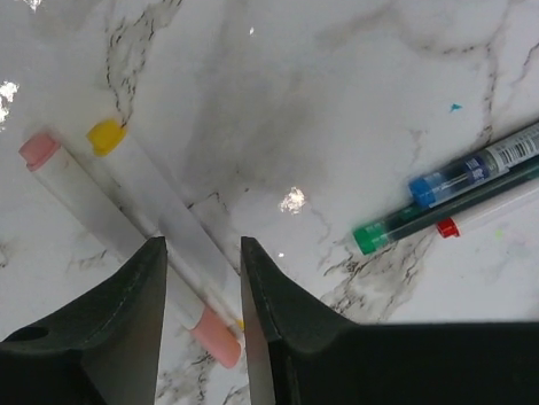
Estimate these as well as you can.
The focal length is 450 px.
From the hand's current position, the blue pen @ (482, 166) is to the right.
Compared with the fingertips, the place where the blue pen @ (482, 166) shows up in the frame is higher.
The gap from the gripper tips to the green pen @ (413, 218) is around 7.8 cm.
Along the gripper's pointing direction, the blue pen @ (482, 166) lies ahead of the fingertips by 2.3 cm.
